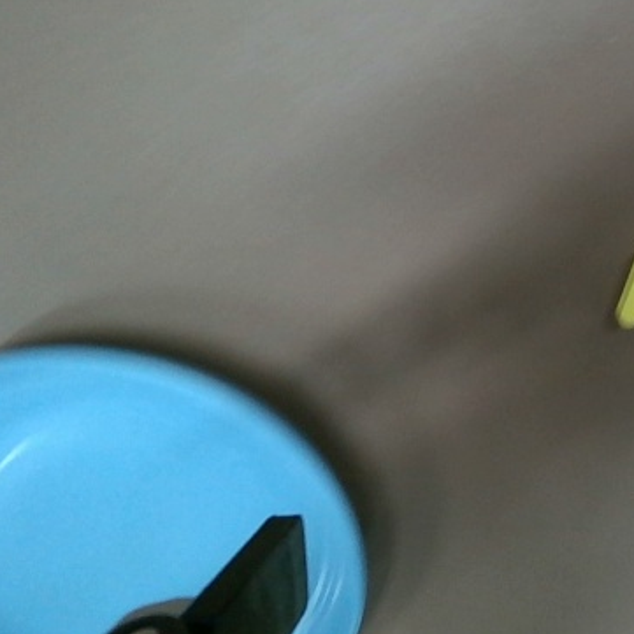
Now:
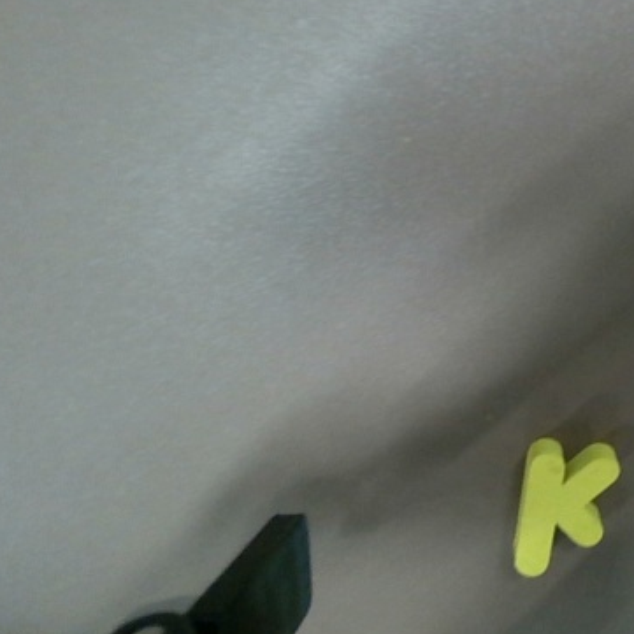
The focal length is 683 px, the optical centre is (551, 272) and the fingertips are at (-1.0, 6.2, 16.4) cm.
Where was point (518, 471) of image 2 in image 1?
[631, 257]
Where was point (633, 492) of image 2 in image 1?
out of view
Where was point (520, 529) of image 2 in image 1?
[625, 295]
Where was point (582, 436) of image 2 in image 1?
out of view
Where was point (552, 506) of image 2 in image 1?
out of view
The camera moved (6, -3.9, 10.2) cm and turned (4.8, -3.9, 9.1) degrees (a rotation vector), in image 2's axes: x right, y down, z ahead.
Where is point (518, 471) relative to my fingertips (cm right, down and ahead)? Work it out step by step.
Same point in image 1: (631, 257)
Lens distortion: small
Corrected for the turn = (631, 257) rotated by (-4.8, 3.9, -9.1) degrees = (680, 298)
Disparity in y = 298 - 471 = -173 px
Pixels from centre = 298 - 272 = 26 px
Depth = (focal length * move down - pixels from centre * move ahead) / disparity = (683 * (-3.9) - 26 * 10.2) / (-173) = (-2663.7 - 265.2) / (-173) = -2928.9 / (-173) = 16.9 cm
Right of the camera = (x - centre x) * depth / focal length = (518 - 551) * 16.9 / 683 = -0.8 cm
Down from the camera = (y - centre y) * depth / focal length = (471 - 272) * 16.9 / 683 = 4.9 cm
From the fingertips = (right, down, depth) - fingertips = (-0.8, 4.9, 16.9) - (-1.0, 6.2, 16.4) = (0.2, -1.3, 0.5) cm
Between the fingers? maybe
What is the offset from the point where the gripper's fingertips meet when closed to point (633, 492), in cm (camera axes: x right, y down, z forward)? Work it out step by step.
Same point in image 1: out of view, so can't triangulate
Estimated depth ≈ 17.5 cm
Right of the camera = (x - centre x) * depth / focal length = (633 - 551) * 17.5 / 683 = 2.1 cm
Down from the camera = (y - centre y) * depth / focal length = (492 - 272) * 17.5 / 683 = 5.6 cm
From the fingertips = (right, down, depth) - fingertips = (2.1, 5.6, 17.5) - (-1.0, 6.2, 16.4) = (3.1, -0.6, 1.1) cm
Between the fingers? maybe
